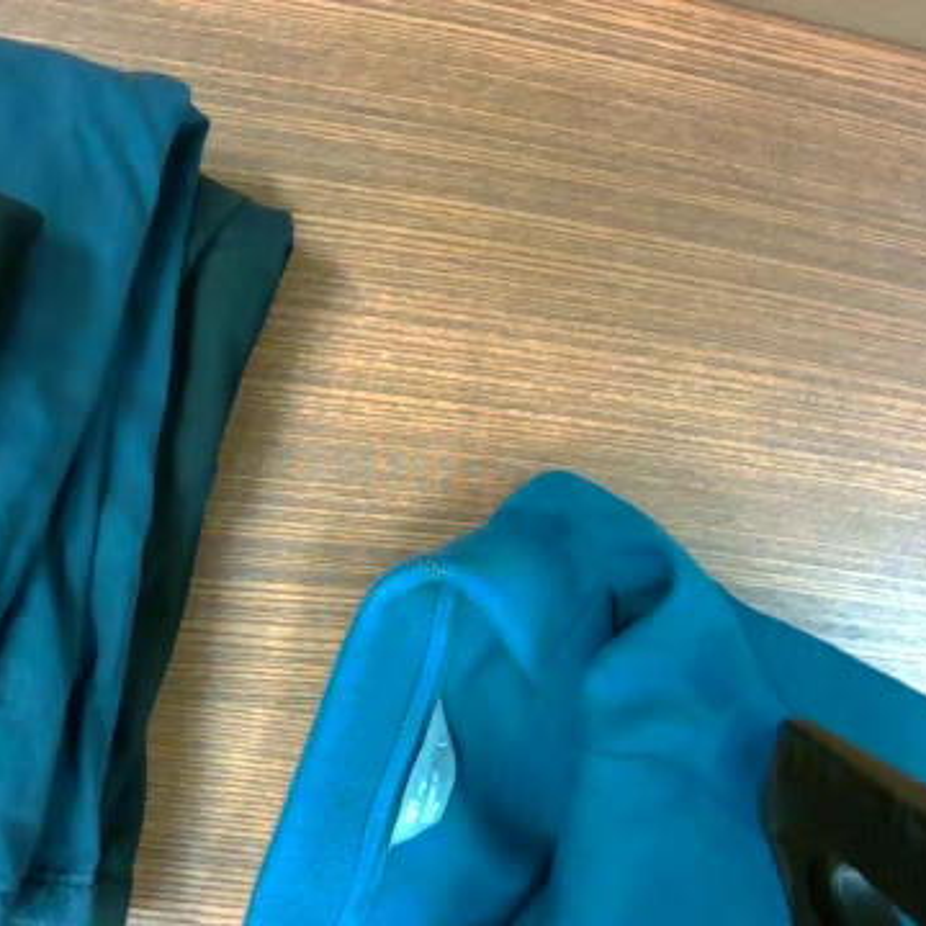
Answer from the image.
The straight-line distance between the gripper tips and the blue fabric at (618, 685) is 0.176 m.
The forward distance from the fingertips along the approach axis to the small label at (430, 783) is 0.114 m.
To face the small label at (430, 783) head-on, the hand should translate 0.020 m right and 0.126 m down.
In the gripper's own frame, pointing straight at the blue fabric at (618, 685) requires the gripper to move down.
